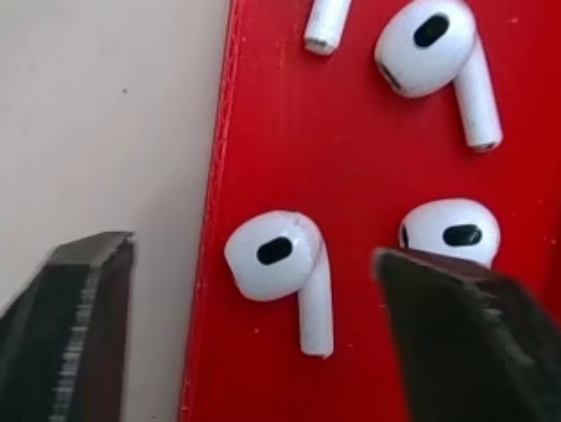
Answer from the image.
Question: Report the depth value at pixel (538, 18). I need it in mm.
Answer: 137

Question: Give me the range from the camera to the earbud at pixel (280, 266). I need it in mm.
Answer: 124

Question: Depth estimate for pixel (448, 119), please. I need it in mm.
Answer: 136

Question: How far is pixel (538, 18) located from the earbud at pixel (280, 266)? I need it in mm.
Answer: 67

Question: At what distance from the camera does pixel (187, 189) appear? I need it in mm.
Answer: 128

Question: distance from camera to pixel (506, 261)? I need it in mm.
Answer: 143

